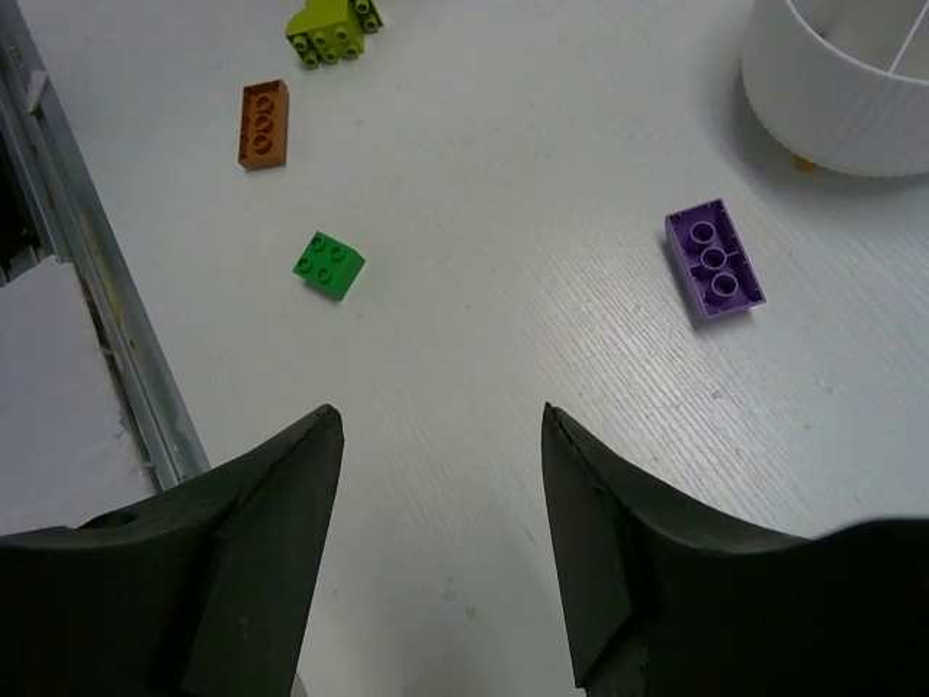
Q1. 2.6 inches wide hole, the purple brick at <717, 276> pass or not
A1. yes

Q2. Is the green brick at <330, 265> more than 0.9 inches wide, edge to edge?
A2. yes

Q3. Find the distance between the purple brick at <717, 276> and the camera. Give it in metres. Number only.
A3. 0.303

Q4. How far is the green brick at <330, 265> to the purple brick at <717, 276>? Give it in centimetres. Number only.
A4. 23.0

